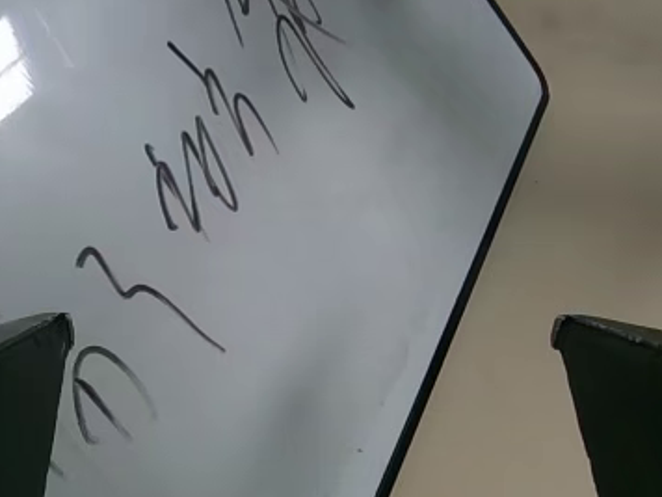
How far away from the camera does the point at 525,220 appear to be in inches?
10.57

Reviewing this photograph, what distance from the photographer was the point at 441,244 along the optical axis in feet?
0.76

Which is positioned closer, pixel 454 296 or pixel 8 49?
pixel 8 49

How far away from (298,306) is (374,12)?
0.11 m

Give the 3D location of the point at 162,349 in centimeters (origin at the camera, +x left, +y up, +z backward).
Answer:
(3.6, -2.2, -15.5)

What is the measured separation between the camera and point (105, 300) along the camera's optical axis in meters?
0.15

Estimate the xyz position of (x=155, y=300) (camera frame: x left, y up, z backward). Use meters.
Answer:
(0.038, -0.011, -0.157)

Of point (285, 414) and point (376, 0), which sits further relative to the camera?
point (376, 0)

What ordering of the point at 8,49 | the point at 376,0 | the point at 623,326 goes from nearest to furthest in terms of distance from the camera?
the point at 623,326, the point at 8,49, the point at 376,0

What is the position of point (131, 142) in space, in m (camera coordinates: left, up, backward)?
(0.046, 0.024, -0.165)

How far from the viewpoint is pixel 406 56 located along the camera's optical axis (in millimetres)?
250

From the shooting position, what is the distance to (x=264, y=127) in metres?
0.20

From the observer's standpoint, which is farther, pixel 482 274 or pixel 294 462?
pixel 482 274

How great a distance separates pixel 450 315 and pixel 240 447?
8.8cm

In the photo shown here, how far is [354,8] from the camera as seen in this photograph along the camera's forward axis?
0.24 m

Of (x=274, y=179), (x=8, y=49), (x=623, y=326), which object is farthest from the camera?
(x=274, y=179)

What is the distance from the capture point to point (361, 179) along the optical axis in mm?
216

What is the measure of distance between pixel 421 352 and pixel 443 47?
0.12 meters

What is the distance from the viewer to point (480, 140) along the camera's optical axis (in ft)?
0.87

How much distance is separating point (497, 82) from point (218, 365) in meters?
0.17

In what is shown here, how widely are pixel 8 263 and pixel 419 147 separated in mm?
140

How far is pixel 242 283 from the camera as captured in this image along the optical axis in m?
0.17

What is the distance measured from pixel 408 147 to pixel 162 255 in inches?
3.98
